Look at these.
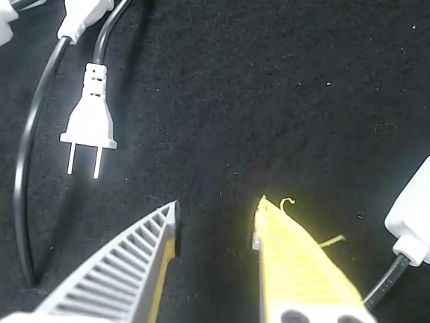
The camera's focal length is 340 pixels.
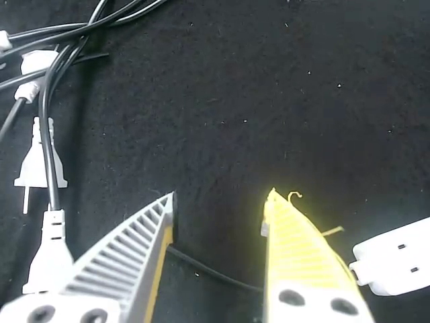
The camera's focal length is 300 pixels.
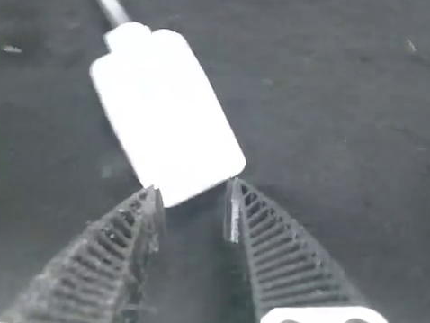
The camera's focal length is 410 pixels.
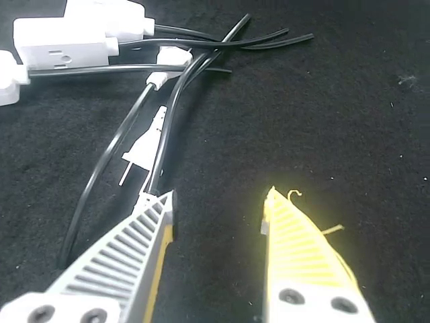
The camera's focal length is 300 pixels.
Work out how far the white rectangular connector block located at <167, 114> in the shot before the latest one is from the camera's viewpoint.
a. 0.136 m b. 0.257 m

a

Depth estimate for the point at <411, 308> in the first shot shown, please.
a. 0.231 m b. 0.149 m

b

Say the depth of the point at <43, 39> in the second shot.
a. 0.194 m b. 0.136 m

a

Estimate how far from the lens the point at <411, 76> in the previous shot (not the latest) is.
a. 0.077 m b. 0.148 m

b

